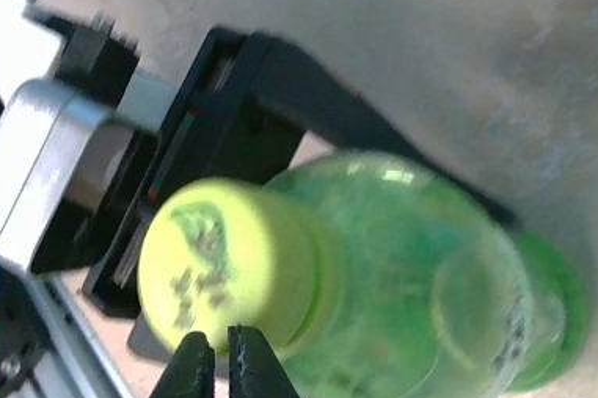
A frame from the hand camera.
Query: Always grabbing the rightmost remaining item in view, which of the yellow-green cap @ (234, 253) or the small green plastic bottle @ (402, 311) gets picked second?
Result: the yellow-green cap
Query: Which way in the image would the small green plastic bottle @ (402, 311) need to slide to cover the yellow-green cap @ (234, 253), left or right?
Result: left
